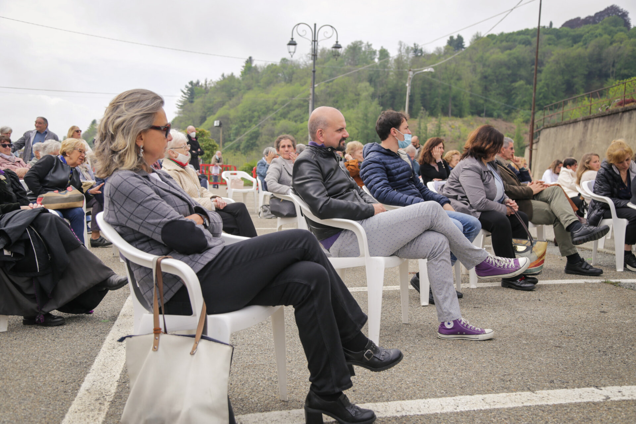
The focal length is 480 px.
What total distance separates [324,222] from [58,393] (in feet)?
5.69

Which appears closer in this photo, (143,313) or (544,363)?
(143,313)

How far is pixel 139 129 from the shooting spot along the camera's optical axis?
2.03 meters

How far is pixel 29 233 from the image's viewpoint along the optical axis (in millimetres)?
3336

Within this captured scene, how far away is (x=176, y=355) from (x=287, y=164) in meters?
5.93

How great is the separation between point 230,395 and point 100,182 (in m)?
5.66

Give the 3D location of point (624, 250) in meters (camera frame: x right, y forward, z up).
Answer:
(3.55, 5.55, -0.44)

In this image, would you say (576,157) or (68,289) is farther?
(576,157)

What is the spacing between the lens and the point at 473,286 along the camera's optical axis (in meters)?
4.65

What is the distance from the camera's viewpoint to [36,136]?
31.9 feet

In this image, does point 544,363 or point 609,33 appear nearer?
point 544,363

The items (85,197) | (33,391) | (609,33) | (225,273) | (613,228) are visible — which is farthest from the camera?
(609,33)

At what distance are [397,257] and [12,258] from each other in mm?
2605

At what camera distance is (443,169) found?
7.34 meters

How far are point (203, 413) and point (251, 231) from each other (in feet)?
11.4

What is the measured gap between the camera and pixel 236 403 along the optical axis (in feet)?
7.27

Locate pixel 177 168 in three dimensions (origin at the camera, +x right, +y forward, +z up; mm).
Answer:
(-1353, 4609, 415)

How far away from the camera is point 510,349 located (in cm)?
293

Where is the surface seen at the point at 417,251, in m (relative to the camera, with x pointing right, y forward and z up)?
(0.65, 3.14, -0.26)

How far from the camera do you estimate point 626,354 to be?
9.22 feet

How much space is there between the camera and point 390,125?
403 centimetres

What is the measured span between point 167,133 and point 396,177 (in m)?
2.35

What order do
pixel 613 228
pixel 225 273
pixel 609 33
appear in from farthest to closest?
pixel 609 33 → pixel 613 228 → pixel 225 273
